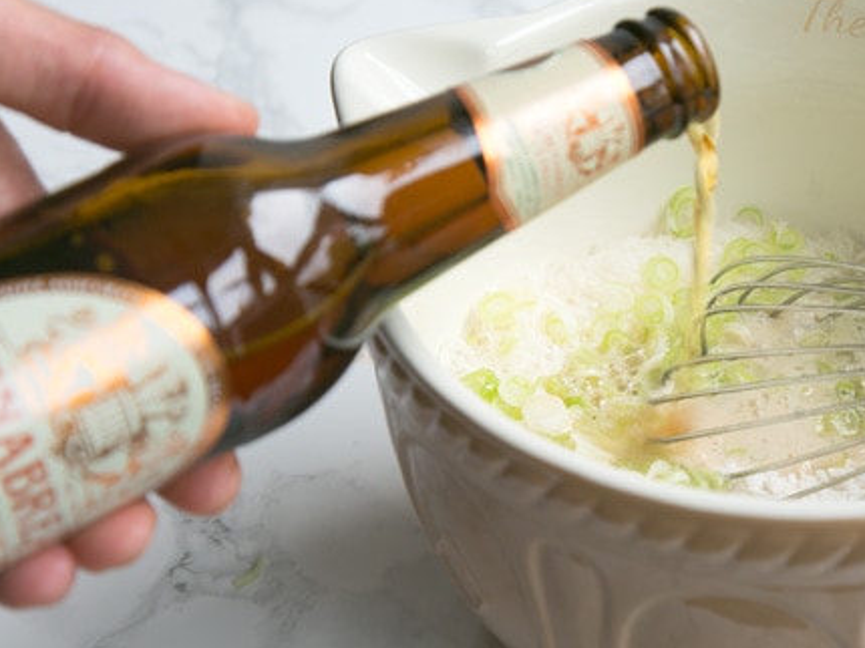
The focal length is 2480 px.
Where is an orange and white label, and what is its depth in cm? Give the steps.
Position in the image: (552, 127)
Endpoints: (487, 178), (624, 73)
Size in pixels = √((624 − 487)² + (178 − 73)²) = 173 px
True size ≈ 4.0 cm
Depth = focal length × true size / size in pixels = 2480 × 4.0 / 173 = 57.3 cm
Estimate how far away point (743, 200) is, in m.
0.747
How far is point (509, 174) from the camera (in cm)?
57.6
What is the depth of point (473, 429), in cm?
56.1
